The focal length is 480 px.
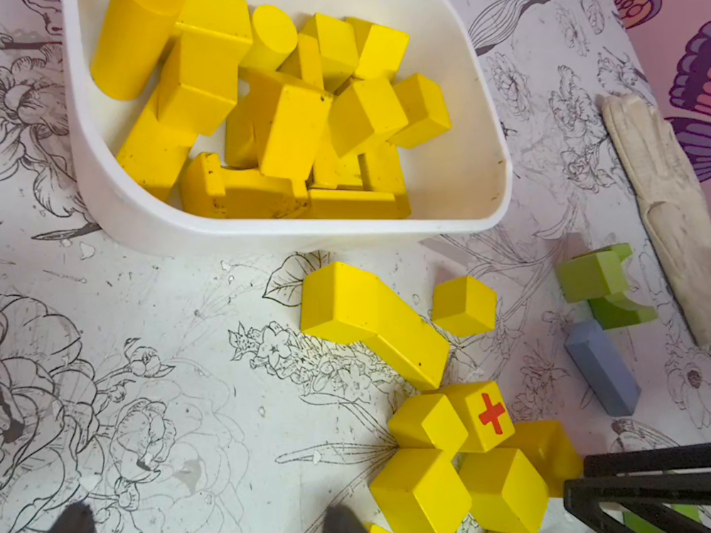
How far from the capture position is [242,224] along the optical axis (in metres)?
0.175

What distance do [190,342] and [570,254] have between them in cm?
34.6

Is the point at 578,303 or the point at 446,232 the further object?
the point at 578,303

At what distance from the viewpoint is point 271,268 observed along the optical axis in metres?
0.259

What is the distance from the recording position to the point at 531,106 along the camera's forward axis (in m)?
0.497

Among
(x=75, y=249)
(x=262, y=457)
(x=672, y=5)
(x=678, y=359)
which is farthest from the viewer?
(x=672, y=5)

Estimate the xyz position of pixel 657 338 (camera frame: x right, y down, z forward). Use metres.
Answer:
(0.243, 0.058, 0.505)

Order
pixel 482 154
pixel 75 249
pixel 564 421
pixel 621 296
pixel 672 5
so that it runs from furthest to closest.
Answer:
pixel 672 5, pixel 621 296, pixel 564 421, pixel 482 154, pixel 75 249

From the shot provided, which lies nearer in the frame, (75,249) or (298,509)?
(75,249)

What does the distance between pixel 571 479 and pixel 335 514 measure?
24.5 cm

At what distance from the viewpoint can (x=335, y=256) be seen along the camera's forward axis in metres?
0.292

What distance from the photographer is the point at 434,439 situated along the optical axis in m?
0.266

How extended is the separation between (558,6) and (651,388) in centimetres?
38.2

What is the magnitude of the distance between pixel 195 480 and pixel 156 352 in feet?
0.181

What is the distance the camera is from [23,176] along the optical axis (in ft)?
0.600

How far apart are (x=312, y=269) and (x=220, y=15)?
0.454 ft

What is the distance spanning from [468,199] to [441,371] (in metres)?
0.094

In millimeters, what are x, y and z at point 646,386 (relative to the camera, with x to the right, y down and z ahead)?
(219, 90, 469)

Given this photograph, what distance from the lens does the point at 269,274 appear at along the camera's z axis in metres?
0.258

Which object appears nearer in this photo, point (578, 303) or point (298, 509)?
point (298, 509)

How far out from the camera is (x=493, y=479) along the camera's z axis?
0.287m

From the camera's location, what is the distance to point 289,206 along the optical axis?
24.4 cm

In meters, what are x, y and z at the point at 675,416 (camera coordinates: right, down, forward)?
(0.244, 0.114, 0.482)
